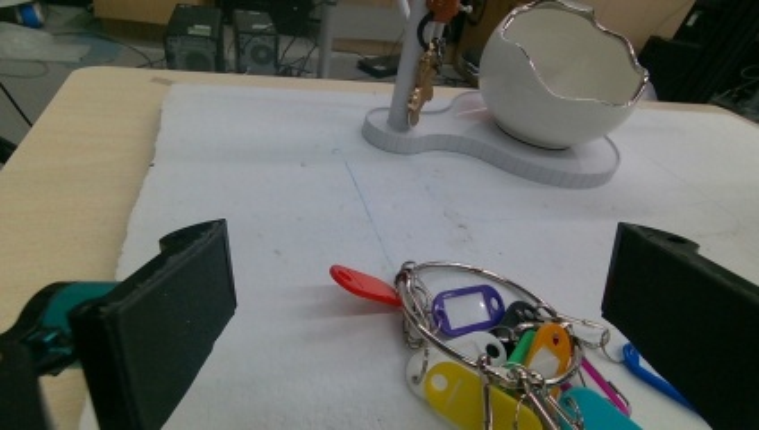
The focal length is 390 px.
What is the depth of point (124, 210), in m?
0.25
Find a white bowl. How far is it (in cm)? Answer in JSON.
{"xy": [562, 74], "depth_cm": 38.3}
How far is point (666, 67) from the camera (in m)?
2.52
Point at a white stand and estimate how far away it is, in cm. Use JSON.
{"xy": [457, 129], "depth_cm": 34.4}
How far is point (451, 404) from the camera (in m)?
0.16
